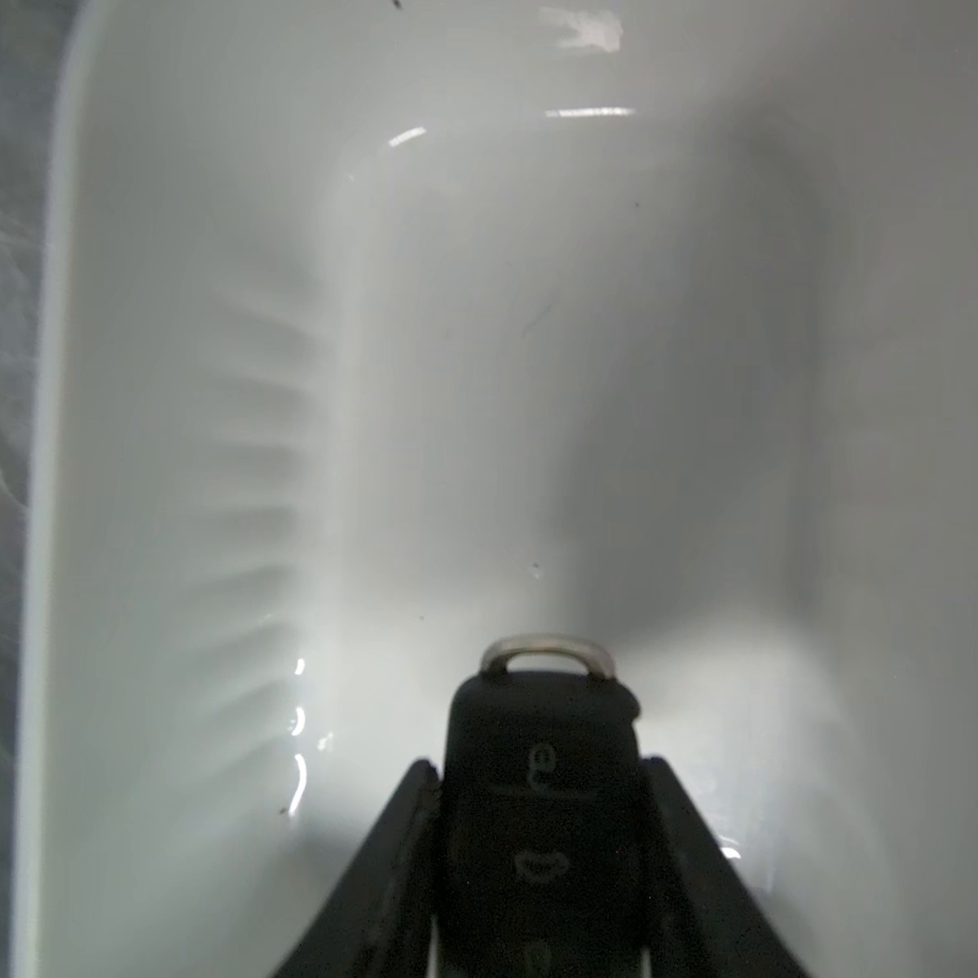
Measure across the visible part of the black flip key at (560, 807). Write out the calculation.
Actual span ≈ 2.8 cm
Opposite edges: (442, 807), (641, 807)
Span in the image = 641 - 442 = 199 px
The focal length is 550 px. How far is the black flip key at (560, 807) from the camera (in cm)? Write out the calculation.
Depth = focal length × actual span / span in the image = 550 × 2.8 / 199 = 7.7 cm
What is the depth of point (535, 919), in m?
0.07
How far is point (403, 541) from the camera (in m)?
0.16
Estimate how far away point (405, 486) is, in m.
0.16
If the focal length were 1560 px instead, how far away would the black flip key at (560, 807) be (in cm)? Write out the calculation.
Depth = focal length × actual span / span in the image = 1560 × 2.8 / 199 = 21.9 cm
